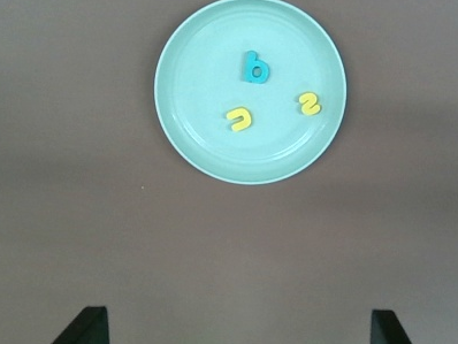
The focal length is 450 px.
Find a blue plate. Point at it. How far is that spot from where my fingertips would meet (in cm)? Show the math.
Where the fingertips would meet: pixel (243, 319), depth ≈ 16.4 cm
Blue plate: pixel (251, 86), depth ≈ 47.9 cm
Ahead = object depth - fingertip depth = 47.9 - 16.4 = 31.5 cm
Right of the fingertips ≈ -1.3 cm
Down from the fingertips ≈ -13.5 cm
Straight-line distance = √(ahead² + right² + down²) = √(31.5² + (-1.3)² + (-13.5)²) = 34.3 cm
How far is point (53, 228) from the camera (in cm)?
53.9
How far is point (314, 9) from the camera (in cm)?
45.8
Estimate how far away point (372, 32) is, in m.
0.47
